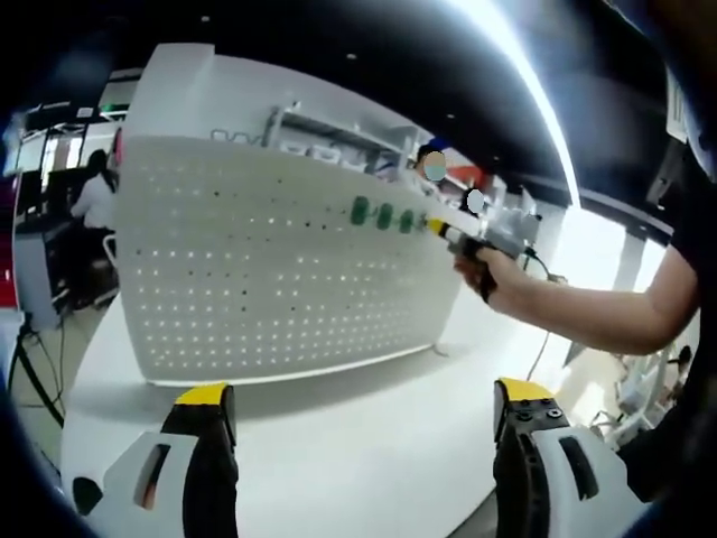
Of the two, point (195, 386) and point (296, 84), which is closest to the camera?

point (195, 386)

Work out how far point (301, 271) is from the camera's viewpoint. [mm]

340 mm or so.

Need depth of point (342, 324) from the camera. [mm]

It's roughly 423 mm from the lens.

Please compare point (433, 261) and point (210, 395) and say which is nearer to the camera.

Point (210, 395) is in front.

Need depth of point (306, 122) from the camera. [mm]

The depth is 2002 mm.

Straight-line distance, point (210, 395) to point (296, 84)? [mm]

It comes to 3100 mm.

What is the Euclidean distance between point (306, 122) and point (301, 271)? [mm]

Somewhere around 2298 mm.

